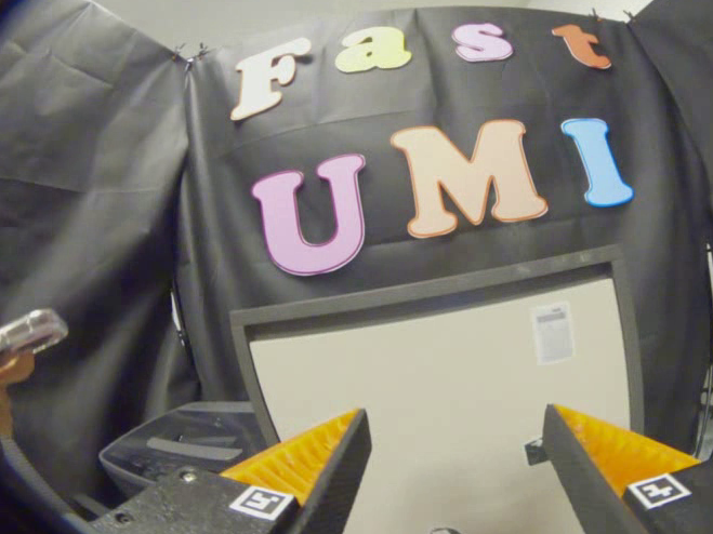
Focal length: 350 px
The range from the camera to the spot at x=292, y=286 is eighty-seven centimetres.
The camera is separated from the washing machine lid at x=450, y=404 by twenty-eight centimetres.
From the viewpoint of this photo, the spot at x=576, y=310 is twenty-seven centimetres away.
